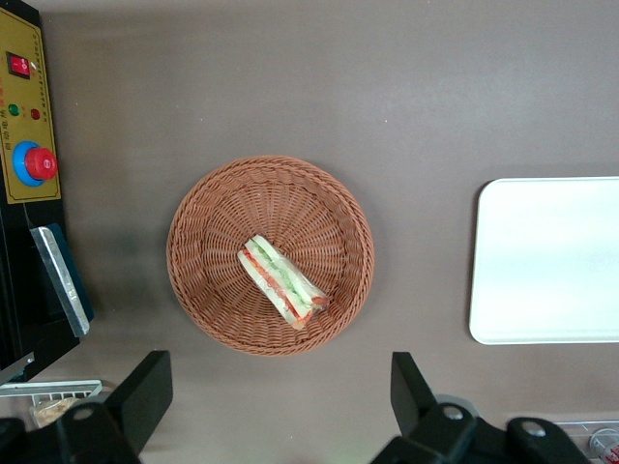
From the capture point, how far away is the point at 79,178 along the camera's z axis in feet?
1.844

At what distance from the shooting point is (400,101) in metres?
0.535

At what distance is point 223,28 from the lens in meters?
0.519

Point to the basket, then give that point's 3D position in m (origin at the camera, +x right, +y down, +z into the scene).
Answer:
[209,209], at (-0.151, -0.041, 0.551)

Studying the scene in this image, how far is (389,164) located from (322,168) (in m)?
0.099

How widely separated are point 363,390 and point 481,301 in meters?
0.243

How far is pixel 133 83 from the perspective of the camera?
53.4 centimetres

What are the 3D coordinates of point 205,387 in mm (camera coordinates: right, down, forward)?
(-181, 255, 633)

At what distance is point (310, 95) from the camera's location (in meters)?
0.535

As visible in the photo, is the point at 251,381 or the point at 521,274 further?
the point at 251,381

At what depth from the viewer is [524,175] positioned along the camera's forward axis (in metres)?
0.555

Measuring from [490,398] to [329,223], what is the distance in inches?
16.19

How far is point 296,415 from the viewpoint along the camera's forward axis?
64.3 centimetres

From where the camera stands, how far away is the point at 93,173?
560mm

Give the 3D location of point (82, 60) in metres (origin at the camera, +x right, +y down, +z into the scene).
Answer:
(-0.325, -0.251, 0.528)

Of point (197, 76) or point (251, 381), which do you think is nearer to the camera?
point (197, 76)

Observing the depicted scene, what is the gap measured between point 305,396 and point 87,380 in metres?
0.367

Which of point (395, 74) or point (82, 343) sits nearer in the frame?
point (395, 74)
